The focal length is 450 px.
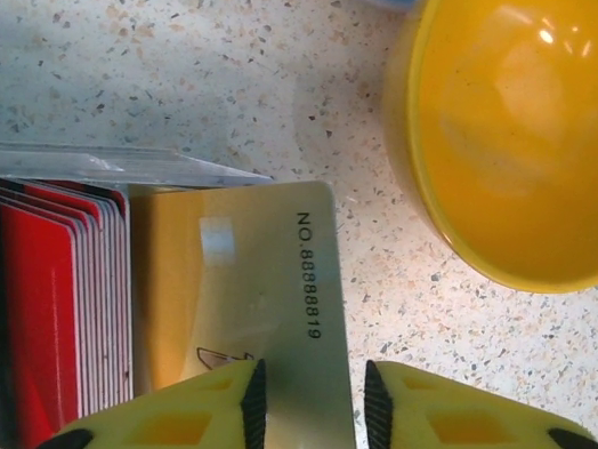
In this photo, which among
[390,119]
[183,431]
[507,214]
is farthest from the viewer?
[507,214]

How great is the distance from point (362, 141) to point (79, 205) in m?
0.102

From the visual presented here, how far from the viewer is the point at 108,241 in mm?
101

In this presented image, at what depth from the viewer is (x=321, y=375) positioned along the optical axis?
0.090m

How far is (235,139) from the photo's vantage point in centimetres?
15.7

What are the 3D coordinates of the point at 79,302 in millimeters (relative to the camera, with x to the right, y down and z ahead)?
(-48, 17, 99)

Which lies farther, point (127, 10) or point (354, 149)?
point (354, 149)

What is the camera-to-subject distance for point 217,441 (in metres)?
0.062

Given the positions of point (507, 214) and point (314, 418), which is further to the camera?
point (507, 214)

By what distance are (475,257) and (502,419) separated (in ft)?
0.203

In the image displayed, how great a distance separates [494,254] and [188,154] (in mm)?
105

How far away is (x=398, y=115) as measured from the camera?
0.374 feet

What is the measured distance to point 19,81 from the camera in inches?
5.39

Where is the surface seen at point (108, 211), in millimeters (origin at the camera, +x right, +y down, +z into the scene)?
(-42, -3, 100)

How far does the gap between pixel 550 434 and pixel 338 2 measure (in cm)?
14.4

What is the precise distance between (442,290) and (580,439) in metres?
0.133

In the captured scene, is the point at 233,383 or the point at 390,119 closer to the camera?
the point at 233,383

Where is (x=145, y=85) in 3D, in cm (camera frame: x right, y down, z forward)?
(-5.0, -4.6, 14.6)

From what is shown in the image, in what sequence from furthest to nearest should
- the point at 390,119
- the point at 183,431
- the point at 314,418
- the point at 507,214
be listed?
1. the point at 507,214
2. the point at 390,119
3. the point at 314,418
4. the point at 183,431

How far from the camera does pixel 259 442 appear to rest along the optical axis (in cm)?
8.8

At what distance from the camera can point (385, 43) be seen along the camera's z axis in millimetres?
162

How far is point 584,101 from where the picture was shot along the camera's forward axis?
16.1 cm

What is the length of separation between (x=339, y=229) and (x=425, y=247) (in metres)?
0.039
